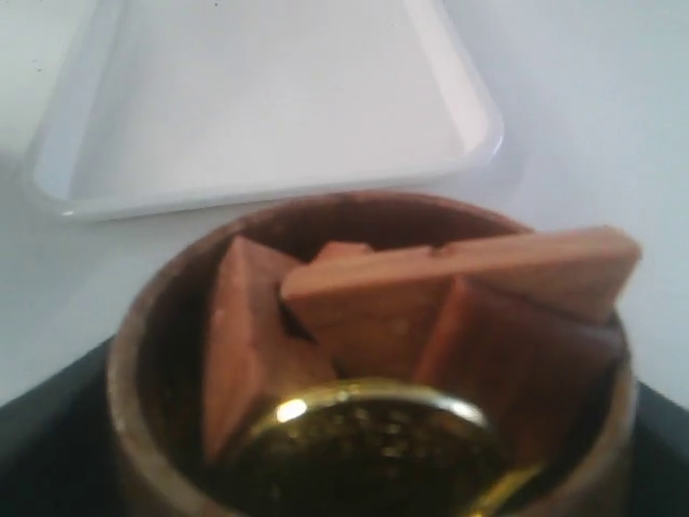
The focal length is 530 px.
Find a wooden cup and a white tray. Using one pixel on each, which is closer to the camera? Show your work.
Wooden cup: pixel (154, 366), depth: about 7.5 cm
White tray: pixel (192, 102), depth: about 23.3 cm
Compare the depths: 7.5 < 23.3
Answer: wooden cup
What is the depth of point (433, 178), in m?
0.198
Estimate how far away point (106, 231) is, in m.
0.187
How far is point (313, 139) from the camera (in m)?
0.213
